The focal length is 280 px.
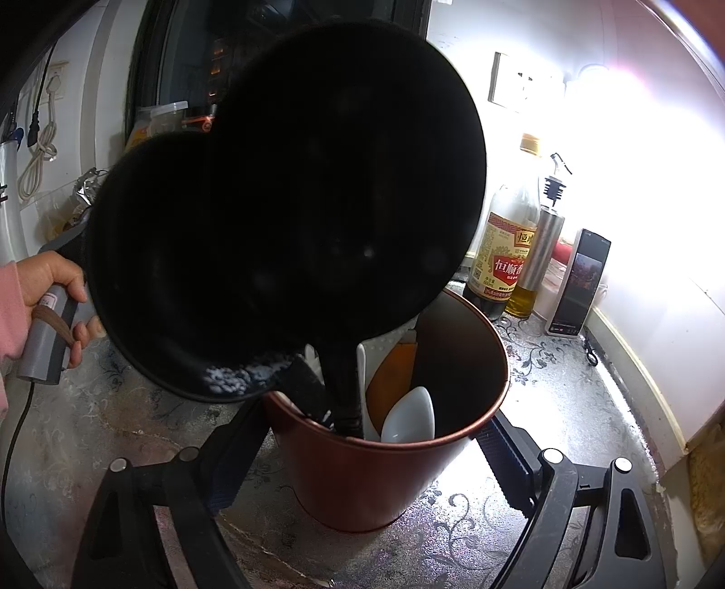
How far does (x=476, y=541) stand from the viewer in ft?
0.442

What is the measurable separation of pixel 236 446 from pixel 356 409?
0.040 meters

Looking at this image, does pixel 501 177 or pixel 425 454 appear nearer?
pixel 425 454

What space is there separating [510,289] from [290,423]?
32.2cm

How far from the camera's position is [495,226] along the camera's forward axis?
28.1cm

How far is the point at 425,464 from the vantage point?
0.072 meters

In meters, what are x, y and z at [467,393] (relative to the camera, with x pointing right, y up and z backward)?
(0.043, -0.032, -0.111)

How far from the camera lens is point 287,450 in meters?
0.087

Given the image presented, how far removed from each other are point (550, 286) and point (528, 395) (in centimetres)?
18.4

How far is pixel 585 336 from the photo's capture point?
0.343 metres

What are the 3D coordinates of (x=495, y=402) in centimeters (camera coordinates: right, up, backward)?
(3.9, -2.6, -7.6)

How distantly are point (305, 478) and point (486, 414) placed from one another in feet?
0.232

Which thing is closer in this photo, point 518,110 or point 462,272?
point 518,110

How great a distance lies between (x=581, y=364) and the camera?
296mm

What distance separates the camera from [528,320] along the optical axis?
36.5cm

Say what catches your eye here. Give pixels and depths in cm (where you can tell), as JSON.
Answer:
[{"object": "copper-red utensil cup", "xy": [385, 480], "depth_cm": 7.6}, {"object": "vinegar bottle", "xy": [498, 258], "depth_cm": 29.3}, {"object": "oil bottle", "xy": [538, 263], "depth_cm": 32.0}, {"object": "white spoon", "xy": [408, 416]}, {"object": "phone", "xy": [576, 281], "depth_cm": 29.8}]

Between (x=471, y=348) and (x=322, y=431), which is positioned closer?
(x=322, y=431)

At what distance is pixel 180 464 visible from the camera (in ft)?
0.189
